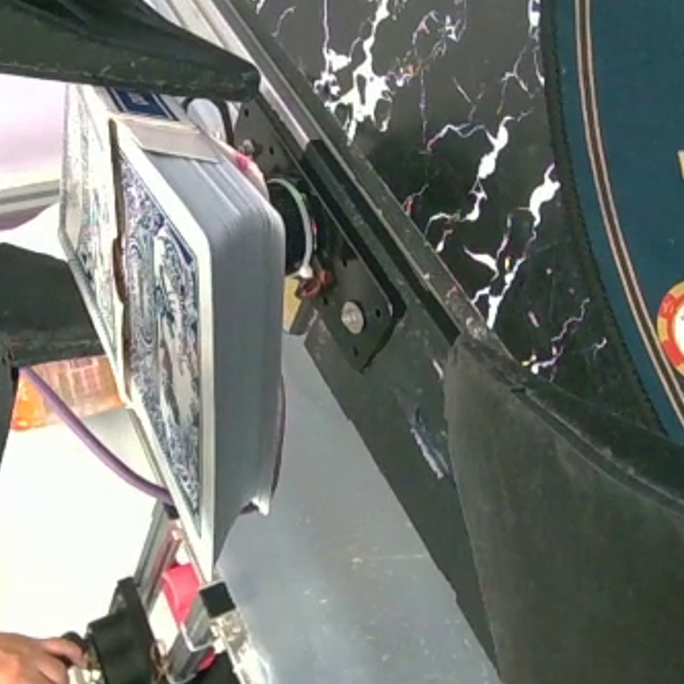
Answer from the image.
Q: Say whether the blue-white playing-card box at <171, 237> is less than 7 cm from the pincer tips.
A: Yes.
